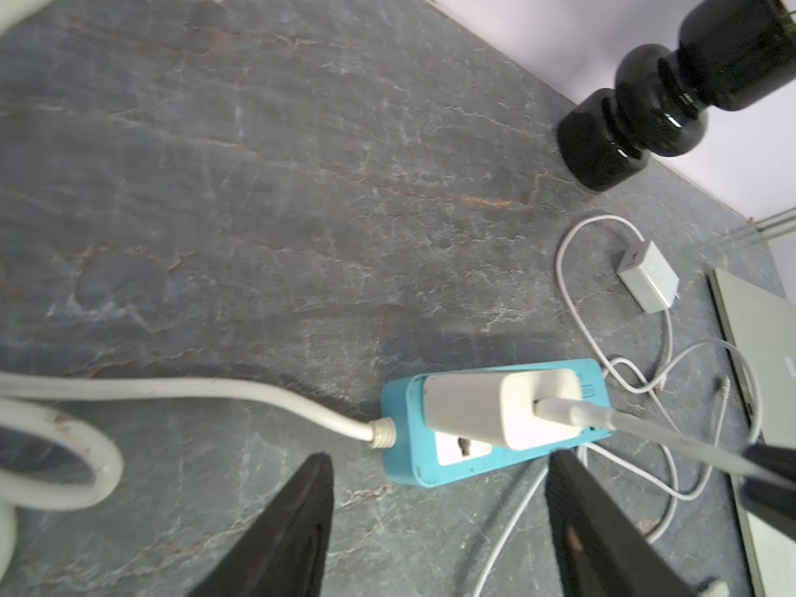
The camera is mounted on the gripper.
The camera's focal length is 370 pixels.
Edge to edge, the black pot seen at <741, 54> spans 0.089 metres.
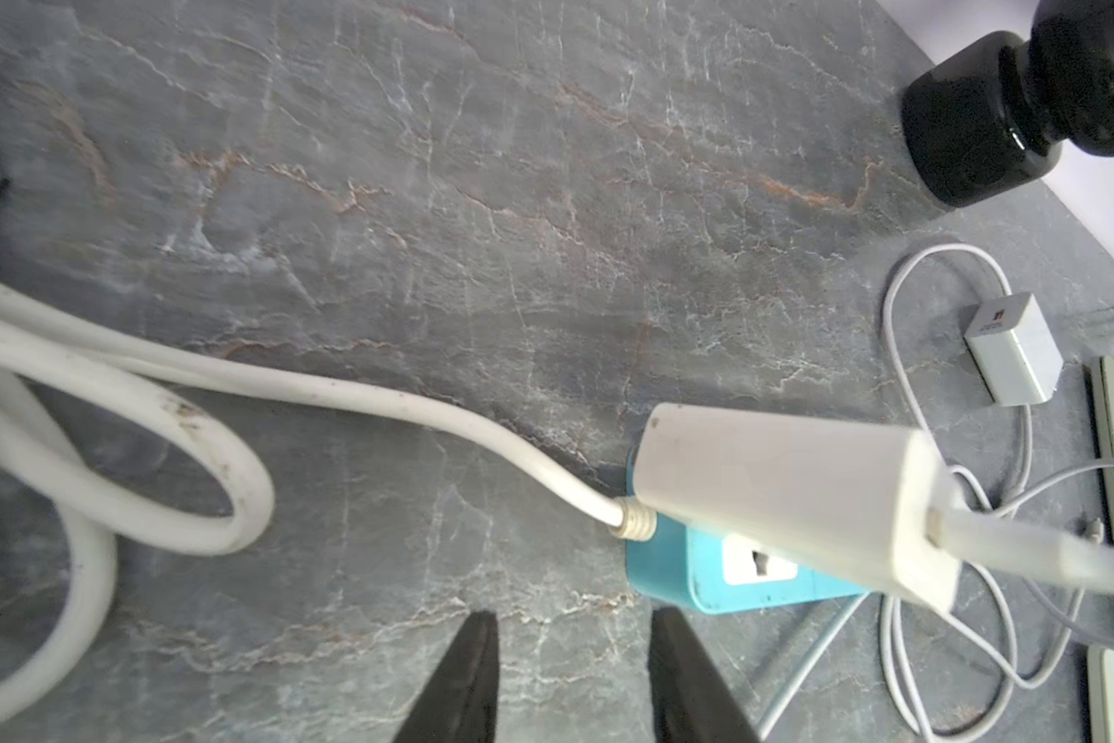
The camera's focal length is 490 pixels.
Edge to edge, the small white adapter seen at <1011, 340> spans 0.050 metres.
